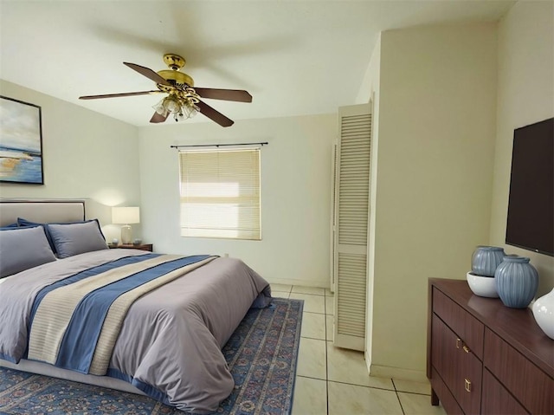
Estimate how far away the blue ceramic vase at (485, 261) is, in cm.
127.7
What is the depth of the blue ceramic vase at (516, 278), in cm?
108.4
